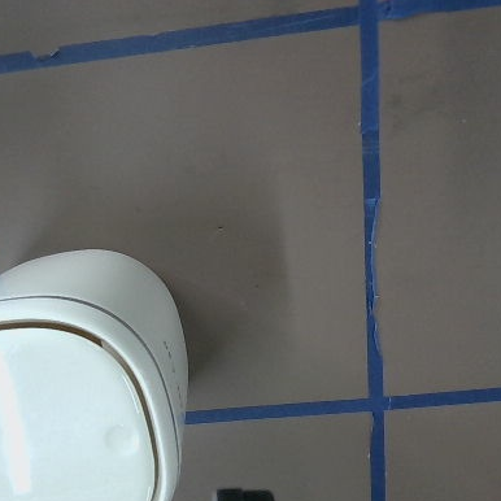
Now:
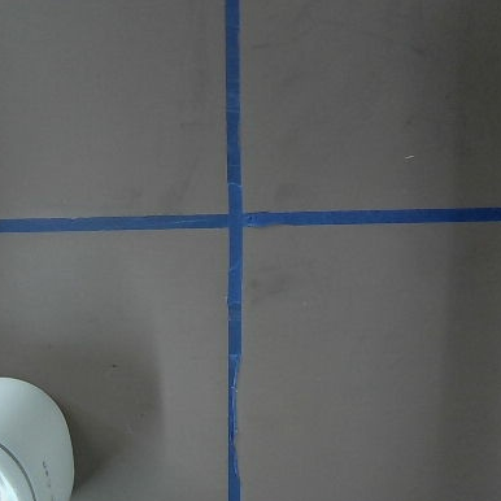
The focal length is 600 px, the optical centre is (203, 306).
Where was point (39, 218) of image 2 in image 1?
[111, 40]
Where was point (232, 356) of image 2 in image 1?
[369, 201]
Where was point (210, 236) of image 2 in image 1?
[336, 40]
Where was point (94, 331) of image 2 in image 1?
[192, 185]
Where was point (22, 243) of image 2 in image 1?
[93, 76]
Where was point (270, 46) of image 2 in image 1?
out of view
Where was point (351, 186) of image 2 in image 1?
out of view
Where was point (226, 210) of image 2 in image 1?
[355, 1]
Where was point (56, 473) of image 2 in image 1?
[173, 355]
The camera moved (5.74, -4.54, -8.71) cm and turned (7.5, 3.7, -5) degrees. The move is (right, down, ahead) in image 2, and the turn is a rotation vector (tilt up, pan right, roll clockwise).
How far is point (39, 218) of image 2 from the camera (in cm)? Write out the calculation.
In image 1: (111, 40)
Lens distortion: small
With the camera's turn undone = (111, 40) rotated by (-7.5, -3.7, 5) degrees = (96, 119)
Disparity in y = 119 - 218 = -99 px
Pixels from centre = 119 - 306 = -187 px
Depth = (focal length * move down - pixels from centre * move ahead) / disparity = (600 * (-4.54) - (-187) * (-8.71)) / (-99) = (-2724 - 1628.77) / (-99) = -4352.77 / (-99) = 44.0 cm
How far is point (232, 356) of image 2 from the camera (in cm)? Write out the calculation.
In image 1: (369, 201)
Lens distortion: small
With the camera's turn undone = (369, 201) rotated by (-7.5, -3.7, 5) degrees = (331, 294)
Disparity in x = 331 - 232 = 99 px
Pixels from centre = 331 - 203 = 128 px
Depth = (focal length * move right - pixels from centre * move ahead) / disparity = (600 * 5.74 - 128 * (-8.71)) / 99 = (3444 - (-1114.88)) / 99 = 4558.88 / 99 = 46.0 cm
